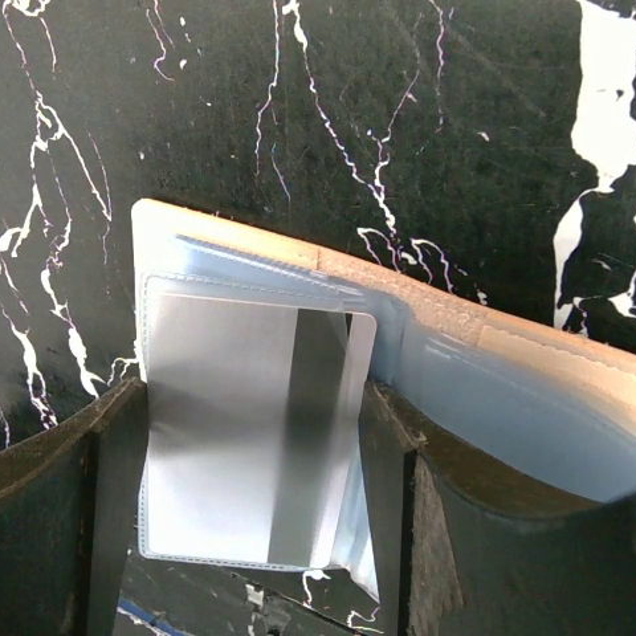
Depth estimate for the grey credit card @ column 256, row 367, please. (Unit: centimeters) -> ~14.1cm.
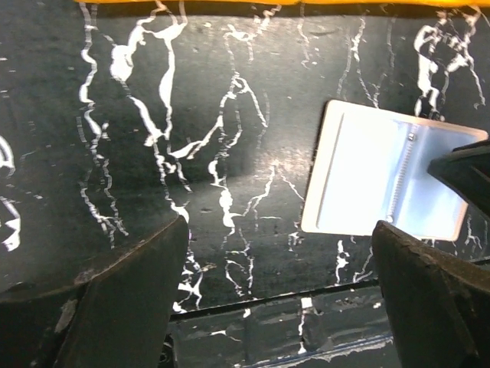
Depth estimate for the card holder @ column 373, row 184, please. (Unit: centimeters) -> ~27.2cm.
